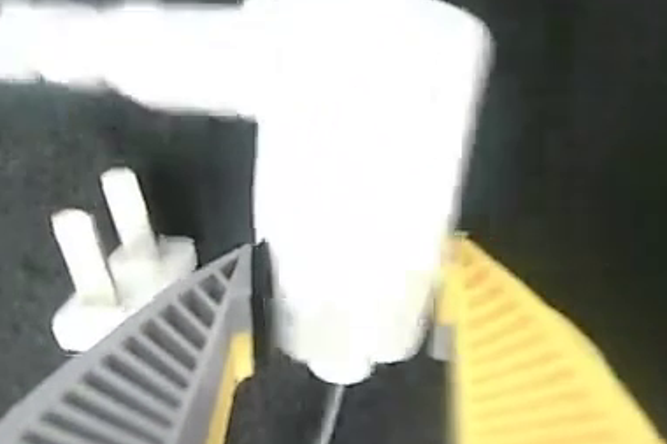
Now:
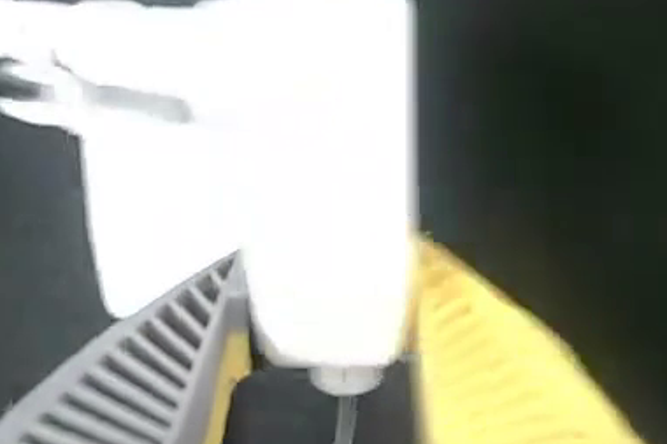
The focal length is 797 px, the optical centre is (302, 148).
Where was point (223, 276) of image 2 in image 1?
moved
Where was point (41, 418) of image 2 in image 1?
on the gripper
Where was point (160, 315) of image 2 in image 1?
on the gripper
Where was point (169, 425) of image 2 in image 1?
on the gripper
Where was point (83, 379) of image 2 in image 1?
on the gripper
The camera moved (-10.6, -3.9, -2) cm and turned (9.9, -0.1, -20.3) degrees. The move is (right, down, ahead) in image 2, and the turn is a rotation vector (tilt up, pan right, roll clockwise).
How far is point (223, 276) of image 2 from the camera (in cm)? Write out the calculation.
In image 1: it moved, so can't triangulate
Depth by eye ≈ 12.1 cm
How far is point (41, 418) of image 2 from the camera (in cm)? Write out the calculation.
In image 1: it moves with the camera, so can't triangulate
Depth by eye ≈ 8.9 cm
